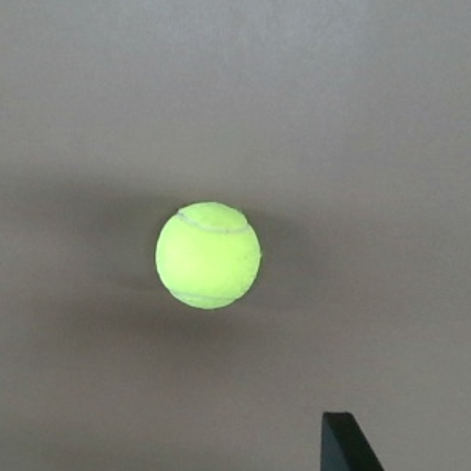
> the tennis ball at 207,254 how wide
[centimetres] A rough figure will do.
Roughly 6cm.
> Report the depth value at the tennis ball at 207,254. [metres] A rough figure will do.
Roughly 0.36m.
